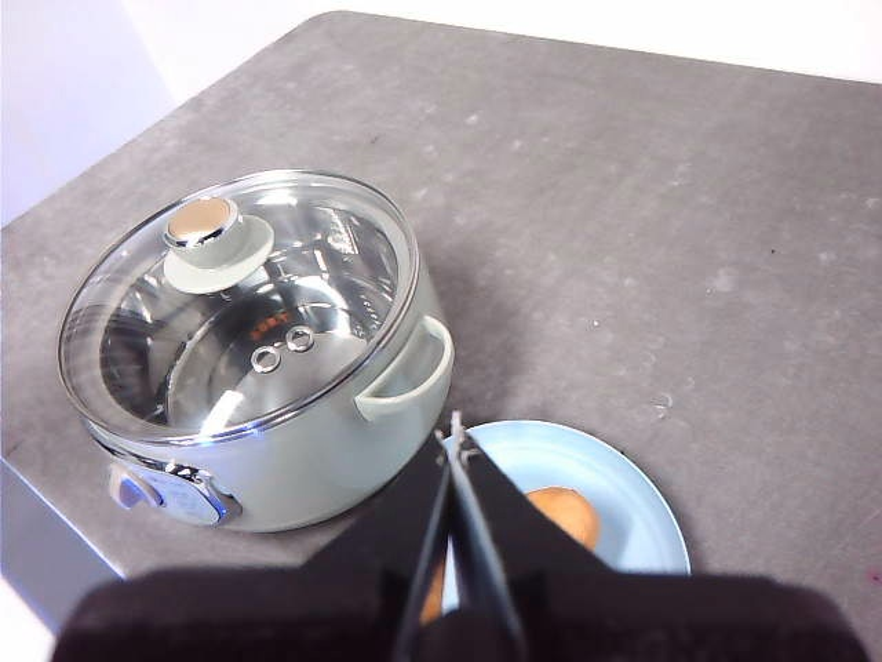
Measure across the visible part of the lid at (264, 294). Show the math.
Actual size ≈ 23.3 cm
Edges: (69, 392), (404, 224)
Size in the image = √((404 − 69)² + (392 − 224)²) = 375 px
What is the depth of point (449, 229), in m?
0.622
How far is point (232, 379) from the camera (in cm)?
51.0
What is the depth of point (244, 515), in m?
0.387
